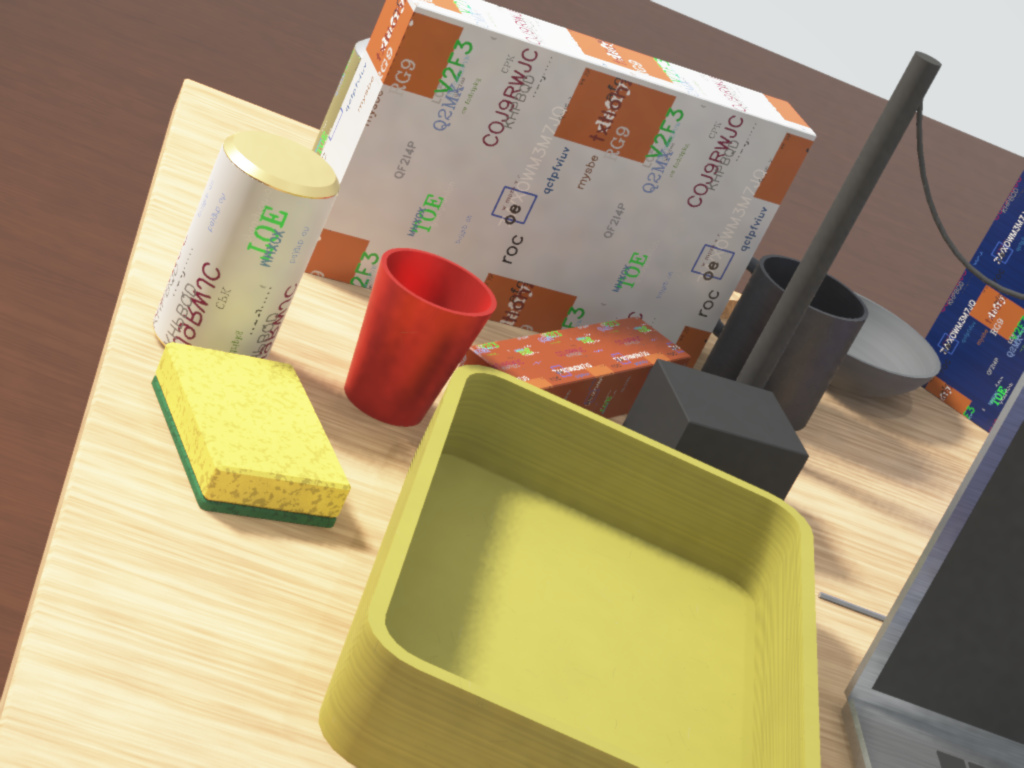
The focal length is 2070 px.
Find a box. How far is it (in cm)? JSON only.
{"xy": [554, 170], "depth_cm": 129.6}
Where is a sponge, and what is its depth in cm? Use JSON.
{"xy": [249, 437], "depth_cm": 103.3}
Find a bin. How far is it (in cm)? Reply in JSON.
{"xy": [576, 603], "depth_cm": 107.8}
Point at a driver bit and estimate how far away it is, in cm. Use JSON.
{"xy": [851, 606], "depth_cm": 120.7}
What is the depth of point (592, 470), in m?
1.16
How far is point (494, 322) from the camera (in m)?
1.34
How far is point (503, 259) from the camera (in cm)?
132.2
